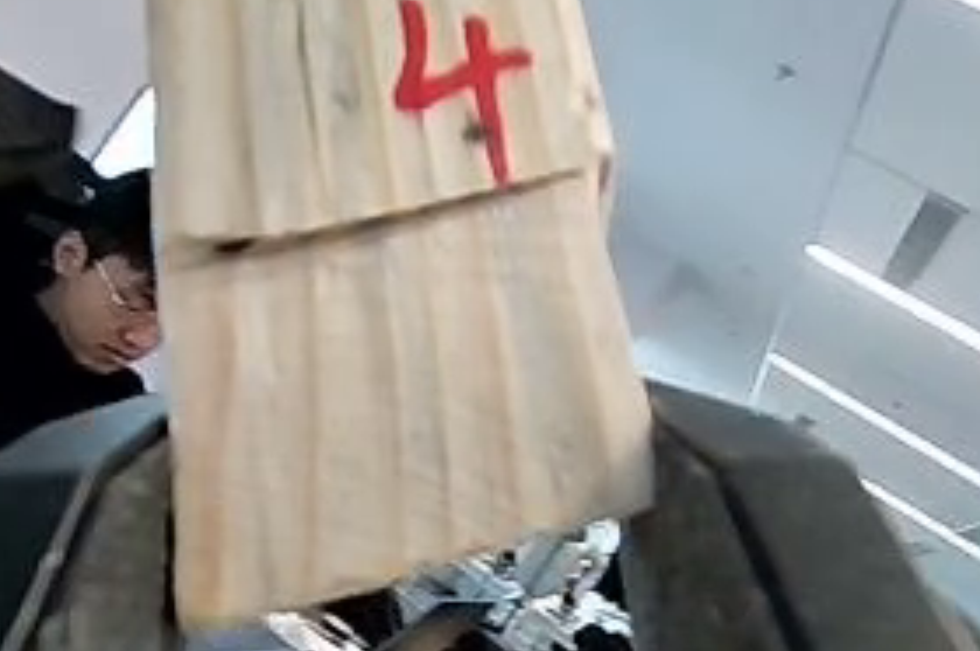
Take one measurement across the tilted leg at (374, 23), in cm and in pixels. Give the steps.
Physical size ≈ 4.3 cm
Edge pixels: (147, 36), (580, 12)
Size in pixels = sqrt((580 - 147)^2 + (36 - 12)^2) = 434 px
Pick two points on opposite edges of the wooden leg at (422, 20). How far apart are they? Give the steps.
Physical size ≈ 4.2 cm
Edge pixels: (153, 35), (580, 12)
Size in pixels = sqrt((580 - 153)^2 + (35 - 12)^2) = 428 px
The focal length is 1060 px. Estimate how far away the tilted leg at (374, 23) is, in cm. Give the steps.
Distance from the camera = focal length * physical size / size in pixels = 1060 * 4.3 / 434 = 10.5 cm
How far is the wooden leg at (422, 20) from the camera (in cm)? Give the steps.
Distance from the camera = focal length * physical size / size in pixels = 1060 * 4.2 / 428 = 10.4 cm
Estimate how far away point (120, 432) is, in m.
0.086
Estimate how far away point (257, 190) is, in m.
0.098
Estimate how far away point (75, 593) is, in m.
0.067
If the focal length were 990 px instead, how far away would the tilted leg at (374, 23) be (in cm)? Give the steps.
Distance from the camera = focal length * physical size / size in pixels = 990 * 4.3 / 434 = 9.8 cm
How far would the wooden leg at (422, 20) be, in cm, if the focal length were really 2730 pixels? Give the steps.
Distance from the camera = focal length * physical size / size in pixels = 2730 * 4.2 / 428 = 26.8 cm
